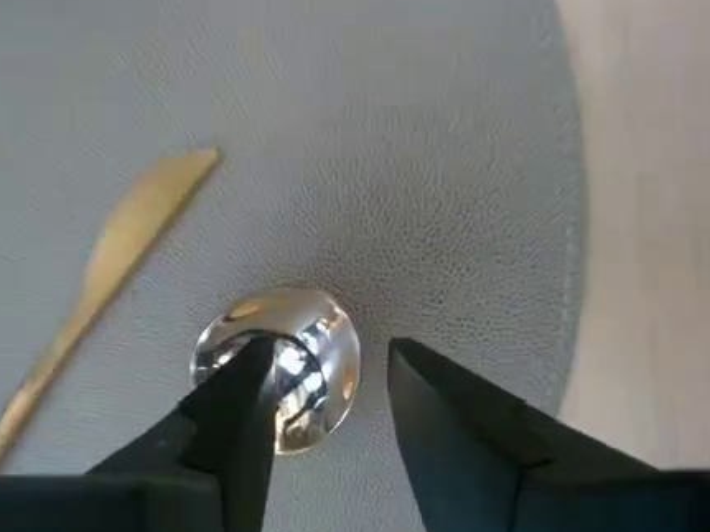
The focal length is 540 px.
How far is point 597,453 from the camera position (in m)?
0.07

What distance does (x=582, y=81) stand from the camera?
0.492 ft

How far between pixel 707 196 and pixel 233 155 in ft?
0.42

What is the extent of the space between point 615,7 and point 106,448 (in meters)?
0.20

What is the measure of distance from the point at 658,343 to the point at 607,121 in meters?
0.06

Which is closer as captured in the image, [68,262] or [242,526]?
[242,526]

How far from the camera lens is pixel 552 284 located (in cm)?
15.7

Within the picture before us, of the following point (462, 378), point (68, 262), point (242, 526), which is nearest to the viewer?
point (242, 526)

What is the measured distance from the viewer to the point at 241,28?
156 millimetres

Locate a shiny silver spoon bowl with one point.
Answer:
[307,345]

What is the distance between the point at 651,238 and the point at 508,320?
0.04 meters

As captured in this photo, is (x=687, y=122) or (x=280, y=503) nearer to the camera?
(x=687, y=122)

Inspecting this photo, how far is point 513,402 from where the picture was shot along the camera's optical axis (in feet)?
0.26

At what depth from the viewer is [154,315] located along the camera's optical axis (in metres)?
0.17

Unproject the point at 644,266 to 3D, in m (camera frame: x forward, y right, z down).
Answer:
(0.154, 0.077, 0.000)

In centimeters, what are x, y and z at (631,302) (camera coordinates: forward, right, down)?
(15.6, 7.5, 1.0)

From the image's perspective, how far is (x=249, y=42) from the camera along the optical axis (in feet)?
0.51

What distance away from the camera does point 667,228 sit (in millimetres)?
153
